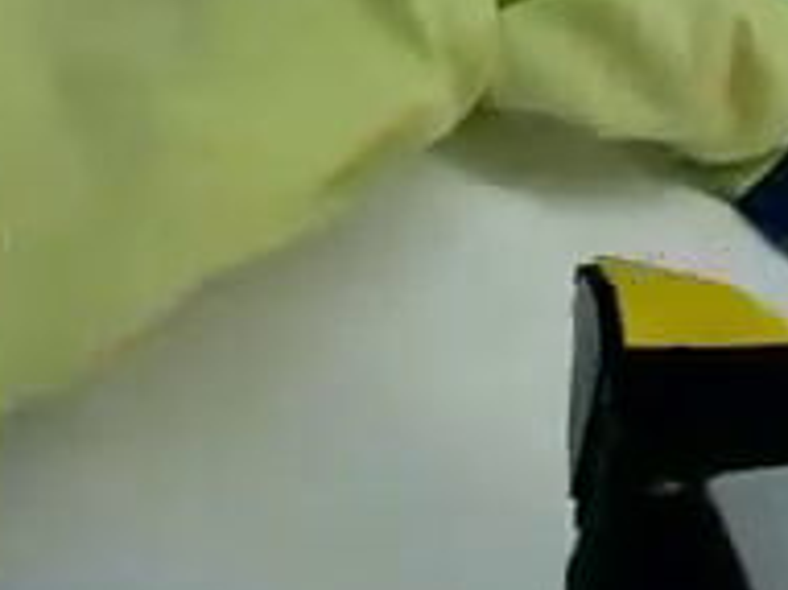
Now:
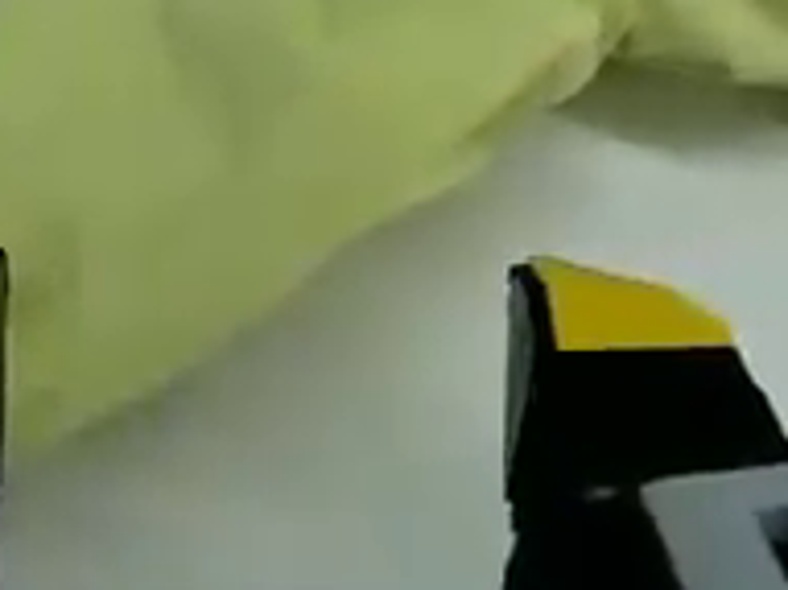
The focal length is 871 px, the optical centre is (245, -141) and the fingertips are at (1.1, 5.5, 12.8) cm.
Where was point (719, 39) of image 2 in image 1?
[582, 96]
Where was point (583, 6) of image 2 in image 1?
[444, 58]
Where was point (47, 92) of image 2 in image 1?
out of view
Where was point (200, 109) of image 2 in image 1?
[98, 136]
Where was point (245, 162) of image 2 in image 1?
[137, 190]
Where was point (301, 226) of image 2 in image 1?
[181, 254]
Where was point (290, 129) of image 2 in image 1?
[180, 160]
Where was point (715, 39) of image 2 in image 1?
[578, 96]
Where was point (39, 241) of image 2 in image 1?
out of view
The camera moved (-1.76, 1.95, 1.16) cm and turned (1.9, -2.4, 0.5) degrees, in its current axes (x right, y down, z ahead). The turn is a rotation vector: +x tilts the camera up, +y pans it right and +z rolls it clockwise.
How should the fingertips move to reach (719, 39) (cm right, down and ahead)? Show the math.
Same point in image 1: (582, 96)
Lens distortion: too large to triangulate
Estimated depth ≈ 15.7 cm
Right of the camera ≈ 9.7 cm
Down from the camera ≈ 3.7 cm
Offset = (right, down, depth) - fingertips = (9.7, 3.7, 15.7) - (1.1, 5.5, 12.8) = (8.6, -1.8, 2.9) cm
Between the fingers? no
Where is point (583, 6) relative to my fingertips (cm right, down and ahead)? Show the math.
Same point in image 1: (444, 58)
Lens distortion: too large to triangulate
Estimated depth ≈ 15.6 cm
Right of the camera ≈ 6.5 cm
Down from the camera ≈ 2.8 cm
Offset = (right, down, depth) - fingertips = (6.5, 2.8, 15.6) - (1.1, 5.5, 12.8) = (5.4, -2.7, 2.8) cm
Between the fingers? no
